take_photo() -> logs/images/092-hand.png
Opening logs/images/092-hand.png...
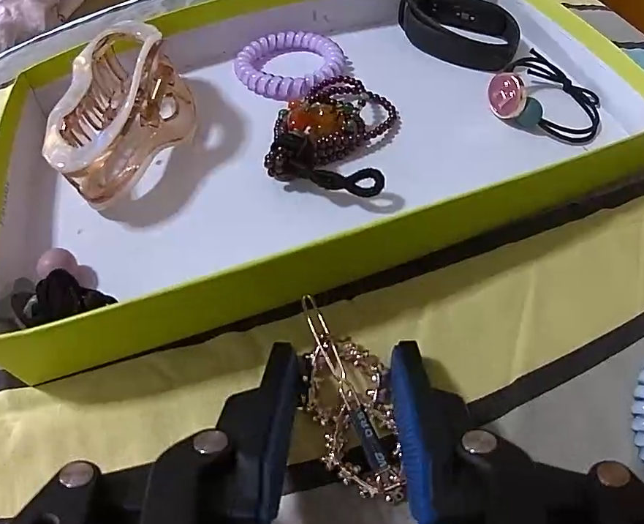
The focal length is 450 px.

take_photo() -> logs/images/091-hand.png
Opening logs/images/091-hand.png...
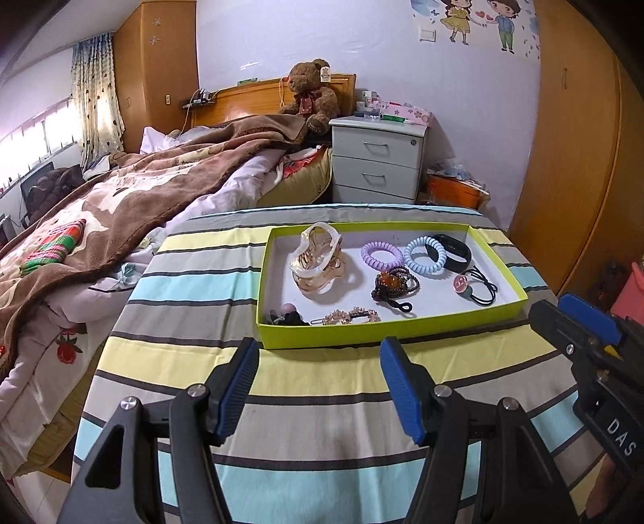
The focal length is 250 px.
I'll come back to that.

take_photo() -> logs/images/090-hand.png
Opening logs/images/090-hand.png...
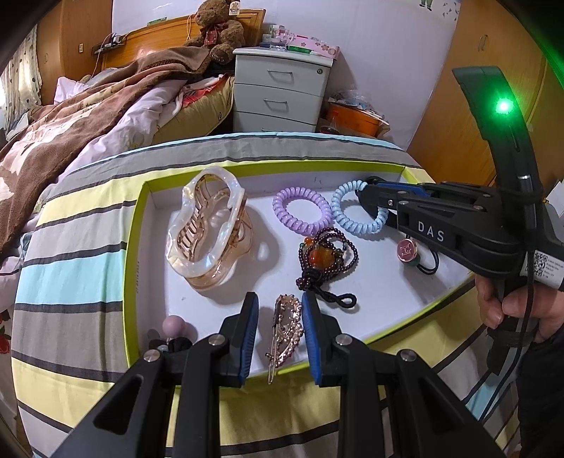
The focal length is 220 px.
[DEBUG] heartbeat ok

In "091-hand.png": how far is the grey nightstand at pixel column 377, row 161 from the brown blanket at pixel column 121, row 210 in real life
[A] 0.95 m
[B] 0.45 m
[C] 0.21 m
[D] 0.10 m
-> A
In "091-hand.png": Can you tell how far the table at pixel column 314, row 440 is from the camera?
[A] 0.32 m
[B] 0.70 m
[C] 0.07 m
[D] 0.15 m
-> D
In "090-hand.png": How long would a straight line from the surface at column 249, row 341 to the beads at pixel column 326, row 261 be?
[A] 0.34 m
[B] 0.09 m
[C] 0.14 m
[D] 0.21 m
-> B
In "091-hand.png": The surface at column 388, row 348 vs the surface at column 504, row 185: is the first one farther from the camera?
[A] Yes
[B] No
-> B
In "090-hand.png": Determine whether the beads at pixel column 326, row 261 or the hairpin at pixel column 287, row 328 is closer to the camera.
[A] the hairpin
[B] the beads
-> A
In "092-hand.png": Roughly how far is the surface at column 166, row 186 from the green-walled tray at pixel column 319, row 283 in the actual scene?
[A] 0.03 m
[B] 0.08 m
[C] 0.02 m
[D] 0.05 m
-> B
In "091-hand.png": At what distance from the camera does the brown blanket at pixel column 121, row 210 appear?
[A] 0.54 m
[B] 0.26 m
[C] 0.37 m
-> A
